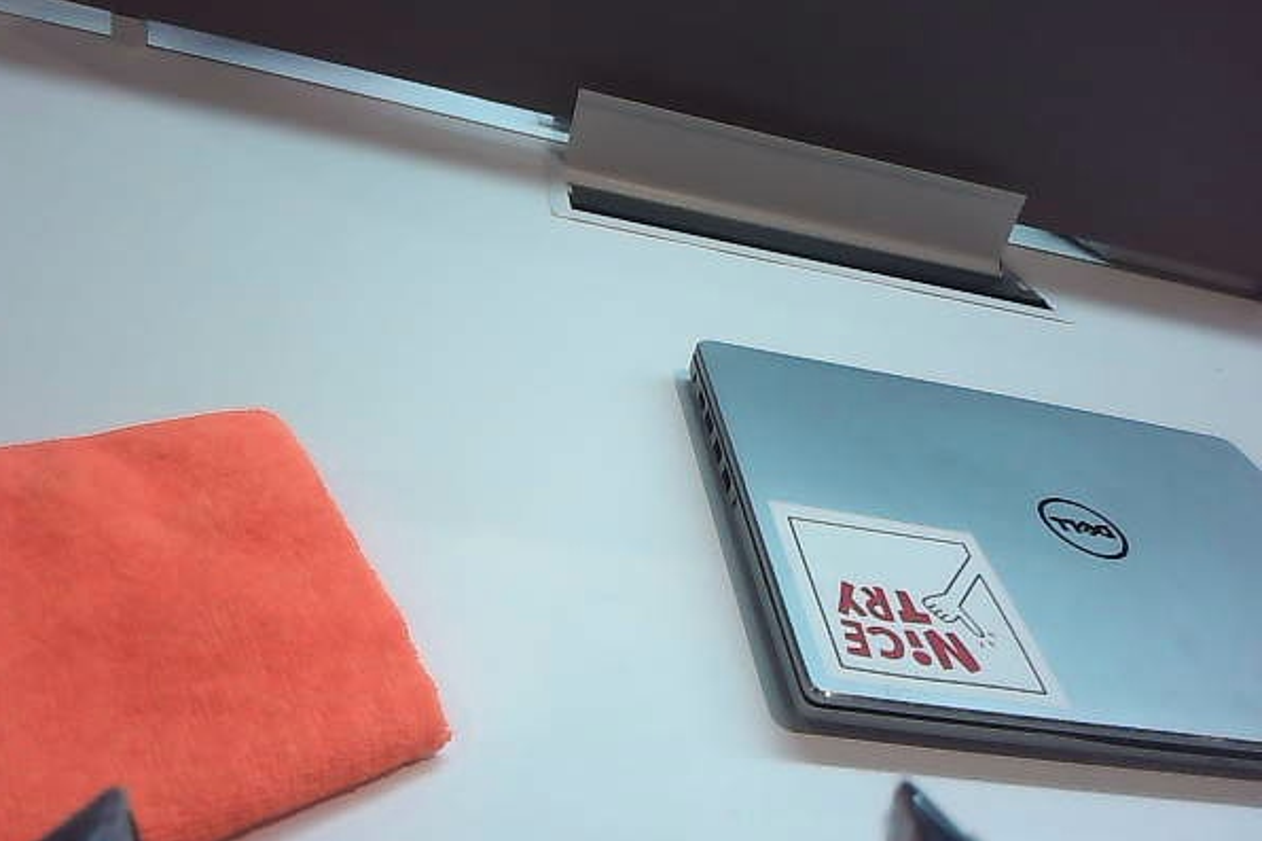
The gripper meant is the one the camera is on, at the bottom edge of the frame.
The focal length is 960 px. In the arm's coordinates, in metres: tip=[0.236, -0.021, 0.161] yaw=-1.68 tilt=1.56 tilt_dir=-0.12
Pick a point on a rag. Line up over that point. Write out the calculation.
Rag: pixel (128, 628)
Where the gripper would land: below the image
Error right in the image ≈ -0.096 m
Error up in the image ≈ 0.138 m
Image right, in the arm's axes = (cos(yaw), sin(yaw)) = (cos(-1.68), sin(-1.68)) = (-0.109, -0.994)
Image up, in the arm's axes = (-sin(yaw), cos(yaw)) = (0.994, -0.109)
Move = error right × image right + error up × image up = -0.096 × (-0.109, -0.994) + 0.138 × (0.994, -0.109) = (0.148, 0.080) m
Goal = tip + move = (0.236, -0.021) + (0.148, 0.080) = (0.384, 0.059) m
Length of the move = √(0.148² + 0.080²) = 0.168 m
Lined up before moving (within 0.02 m)? 0.168 ≥ 0.02, so no
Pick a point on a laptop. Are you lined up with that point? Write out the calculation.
Laptop: pixel (1008, 566)
Where the gripper would land: below the image
Error right in the image ≈ 0.201 m
Error up in the image ≈ 0.247 m
Image right, in the arm's axes = (cos(yaw), sin(yaw)) = (cos(-1.68), sin(-1.68)) = (-0.109, -0.994)
Image up, in the arm's axes = (-sin(yaw), cos(yaw)) = (0.994, -0.109)
Move = error right × image right + error up × image up = 0.201 × (-0.109, -0.994) + 0.247 × (0.994, -0.109) = (0.224, -0.227) m
Goal = tip + move = (0.236, -0.021) + (0.224, -0.227) = (0.460, -0.248) m
Length of the move = √(0.224² + (-0.227)²) = 0.319 m
Lined up (within 0.02 m)? 0.319 ≥ 0.02, so no
